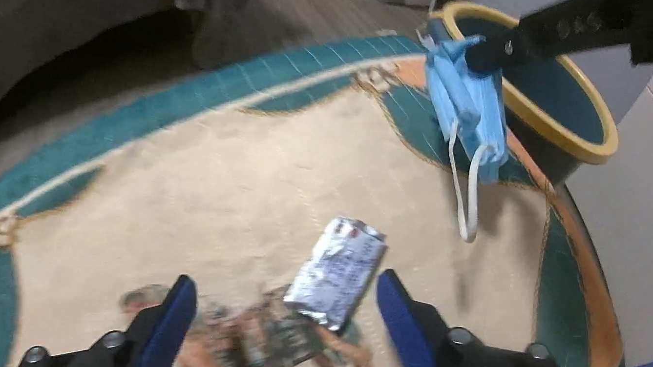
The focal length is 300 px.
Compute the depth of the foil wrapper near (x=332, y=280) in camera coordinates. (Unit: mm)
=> roughly 143mm
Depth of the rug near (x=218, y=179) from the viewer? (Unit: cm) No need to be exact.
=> roughly 18cm
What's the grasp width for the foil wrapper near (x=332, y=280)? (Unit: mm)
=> roughly 32mm
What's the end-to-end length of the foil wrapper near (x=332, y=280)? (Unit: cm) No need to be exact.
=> roughly 6cm
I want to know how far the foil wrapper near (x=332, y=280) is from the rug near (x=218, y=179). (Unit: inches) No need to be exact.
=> roughly 4in
